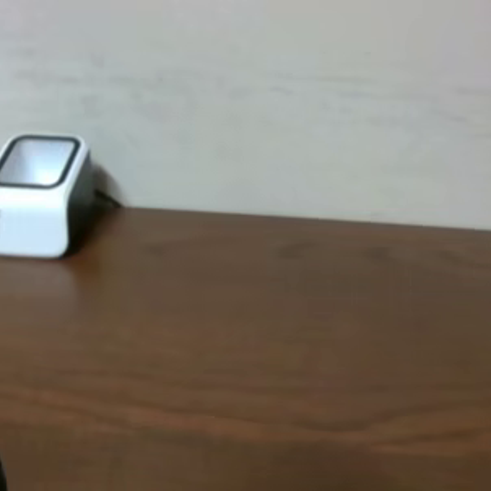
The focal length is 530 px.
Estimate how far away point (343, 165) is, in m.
0.592
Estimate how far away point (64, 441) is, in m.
0.320
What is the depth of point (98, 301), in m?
0.456
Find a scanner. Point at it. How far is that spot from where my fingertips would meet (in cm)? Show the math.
Where the fingertips would meet: pixel (260, 484), depth ≈ 9.5 cm
Scanner: pixel (34, 194), depth ≈ 47.1 cm
Forward = object depth − fingertip depth = 47.1 − 9.5 = 37.6 cm
Right of the fingertips ≈ -20.3 cm
Down from the fingertips ≈ -12.1 cm
Straight-line distance = √(forward² + right² + down²) = √(37.6² + (-20.3)² + (-12.1)²) = 44.4 cm
